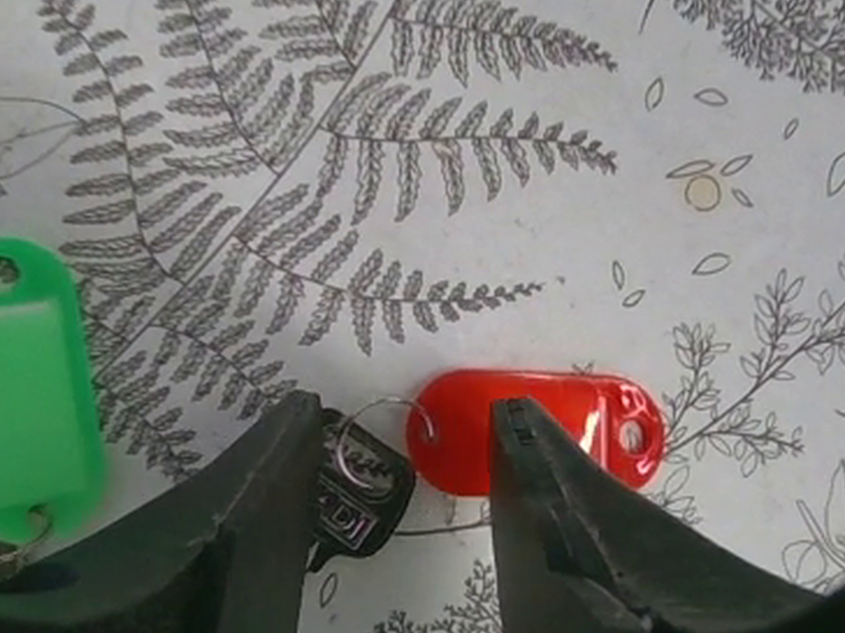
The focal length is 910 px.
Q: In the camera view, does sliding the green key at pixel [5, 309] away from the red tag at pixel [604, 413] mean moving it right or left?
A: left
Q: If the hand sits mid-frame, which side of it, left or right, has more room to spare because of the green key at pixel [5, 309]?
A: right
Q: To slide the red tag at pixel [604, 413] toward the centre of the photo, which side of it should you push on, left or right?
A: right
